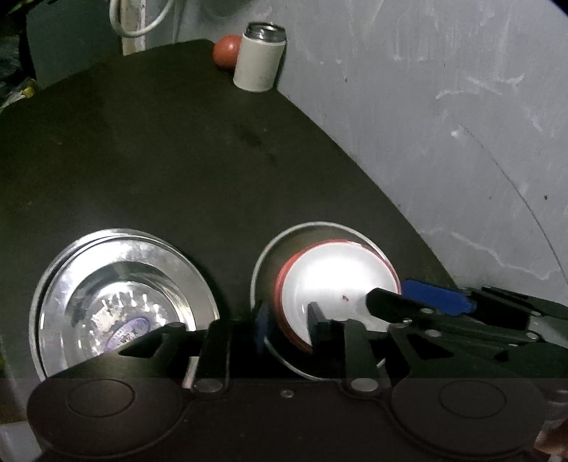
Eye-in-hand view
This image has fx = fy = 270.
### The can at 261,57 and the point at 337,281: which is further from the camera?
The can

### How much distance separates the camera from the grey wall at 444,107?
About 21.4 centimetres

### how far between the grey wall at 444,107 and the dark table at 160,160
About 31.4 centimetres

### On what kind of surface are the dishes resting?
A dark tabletop

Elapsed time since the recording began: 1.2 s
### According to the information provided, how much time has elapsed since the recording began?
1.2 seconds

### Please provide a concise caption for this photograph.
A black gripper is positioned over a dark table holding metal dishes and a white cup with a red rim.

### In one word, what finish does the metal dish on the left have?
Shiny

